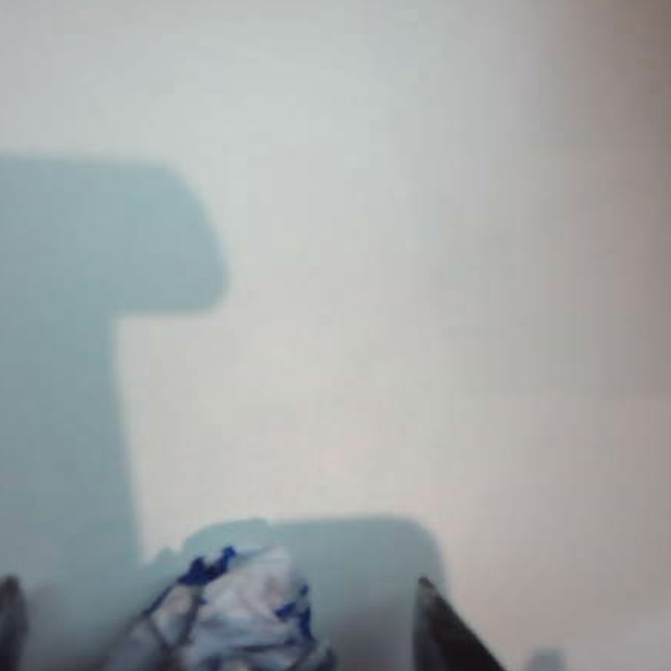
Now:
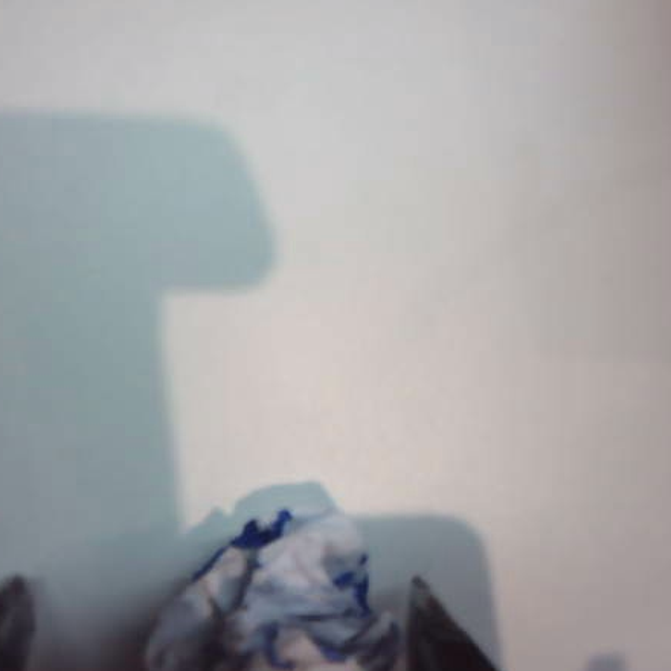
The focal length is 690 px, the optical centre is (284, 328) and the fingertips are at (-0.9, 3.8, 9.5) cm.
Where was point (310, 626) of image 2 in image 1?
[251, 656]
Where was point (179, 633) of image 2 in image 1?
[128, 669]
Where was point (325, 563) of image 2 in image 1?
[267, 596]
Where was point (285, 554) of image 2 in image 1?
[229, 589]
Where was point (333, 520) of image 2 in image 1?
[274, 555]
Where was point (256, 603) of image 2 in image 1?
[201, 637]
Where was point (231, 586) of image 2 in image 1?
[178, 622]
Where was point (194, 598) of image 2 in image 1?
[142, 635]
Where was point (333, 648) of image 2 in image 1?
out of view
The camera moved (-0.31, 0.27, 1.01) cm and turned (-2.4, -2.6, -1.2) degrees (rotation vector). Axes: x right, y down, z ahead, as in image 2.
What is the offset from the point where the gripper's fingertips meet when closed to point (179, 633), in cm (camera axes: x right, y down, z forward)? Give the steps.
Match in image 1: (128, 669)
Lens distortion: too large to triangulate
Estimated depth ≈ 9.6 cm
Right of the camera = (x - centre x) * depth / focal length = (179 - 284) * 9.6 / 690 = -1.5 cm
Down from the camera = (y - centre y) * depth / focal length = (633 - 328) * 9.6 / 690 = 4.2 cm
Offset = (right, down, depth) - fingertips = (-1.5, 4.2, 9.6) - (-0.9, 3.8, 9.5) = (-0.6, 0.4, 0.1) cm
Between the fingers? yes
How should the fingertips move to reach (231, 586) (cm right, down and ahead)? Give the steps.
Match in image 1: (178, 622)
Lens distortion: small, but there's too little parallax to triangulate reliably
Estimated depth ≈ 9.8 cm
Right of the camera = (x - centre x) * depth / focal length = (231 - 284) * 9.8 / 690 = -0.8 cm
Down from the camera = (y - centre y) * depth / focal length = (586 - 328) * 9.8 / 690 = 3.7 cm
Offset = (right, down, depth) - fingertips = (-0.8, 3.7, 9.8) - (-0.9, 3.8, 9.5) = (0.1, -0.1, 0.3) cm
Between the fingers? yes
